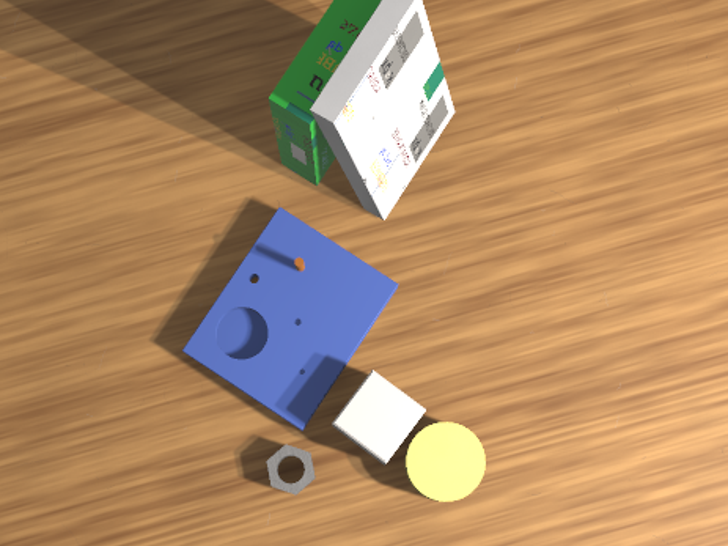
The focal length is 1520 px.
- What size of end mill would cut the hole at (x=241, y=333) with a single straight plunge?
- 39 millimeters
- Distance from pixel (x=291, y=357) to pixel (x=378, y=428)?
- 87 millimeters
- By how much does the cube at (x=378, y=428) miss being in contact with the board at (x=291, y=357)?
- 17 millimeters
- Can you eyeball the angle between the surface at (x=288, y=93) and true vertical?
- 90°
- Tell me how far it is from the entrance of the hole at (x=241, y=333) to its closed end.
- 11 millimeters
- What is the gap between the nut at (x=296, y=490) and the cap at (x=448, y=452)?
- 66 millimeters
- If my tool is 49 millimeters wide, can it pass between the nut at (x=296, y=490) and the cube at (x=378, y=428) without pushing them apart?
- No
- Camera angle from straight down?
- 9°
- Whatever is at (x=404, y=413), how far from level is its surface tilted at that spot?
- 0°
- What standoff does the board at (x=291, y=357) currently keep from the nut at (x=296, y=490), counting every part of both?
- 13 millimeters
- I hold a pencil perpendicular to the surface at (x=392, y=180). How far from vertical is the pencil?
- 78°
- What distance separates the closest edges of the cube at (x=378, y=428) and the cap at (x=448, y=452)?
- 5 millimeters
